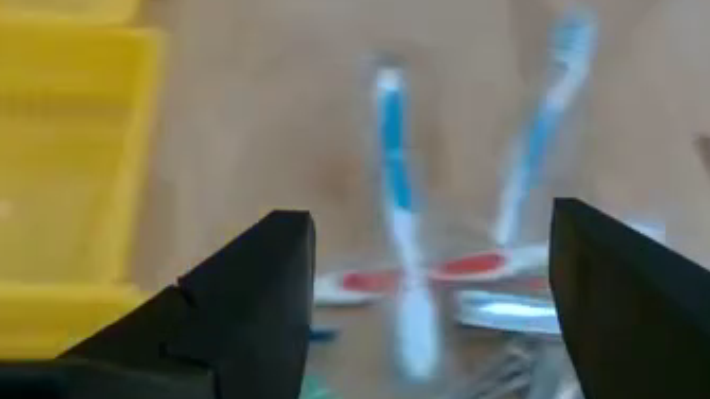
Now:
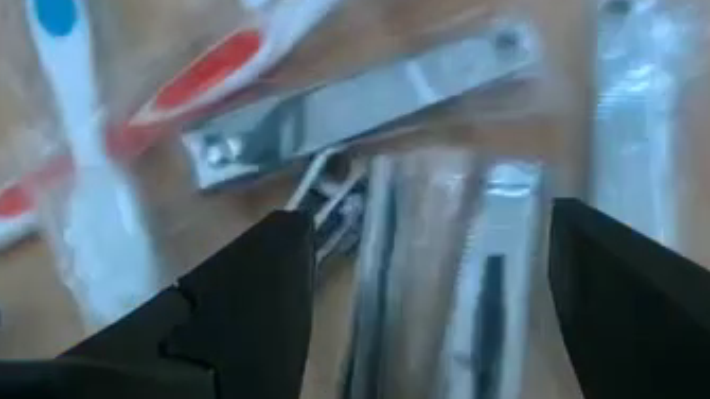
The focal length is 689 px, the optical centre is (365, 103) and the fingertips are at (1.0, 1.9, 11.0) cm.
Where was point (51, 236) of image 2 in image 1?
[380, 310]
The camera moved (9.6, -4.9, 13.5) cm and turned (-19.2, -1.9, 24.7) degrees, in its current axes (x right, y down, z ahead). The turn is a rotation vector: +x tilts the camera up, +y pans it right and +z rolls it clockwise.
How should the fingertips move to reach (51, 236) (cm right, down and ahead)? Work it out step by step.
Same point in image 1: (380, 310)
Lens distortion: small
Without the rotation = (380, 310) rotated by (19.2, 1.9, -24.7) degrees = (435, 51)
Shift in x = 435 - 51 = 384 px
Pixels from centre = 435 - 365 = 70 px
Depth = (focal length * move right - pixels from centre * move ahead) / shift = (689 * 9.6 - 70 * 13.5) / 384 = (6614.4 - 945) / 384 = 5669.4 / 384 = 14.8 cm
Right of the camera = (x - centre x) * depth / focal length = (51 - 365) * 14.8 / 689 = -6.7 cm
Down from the camera = (y - centre y) * depth / focal length = (236 - 103) * 14.8 / 689 = 2.9 cm
Offset = (right, down, depth) - fingertips = (-6.7, 2.9, 14.8) - (1.0, 1.9, 11.0) = (-7.7, 1.0, 3.8) cm
Would the fingertips close on that exact spot? no
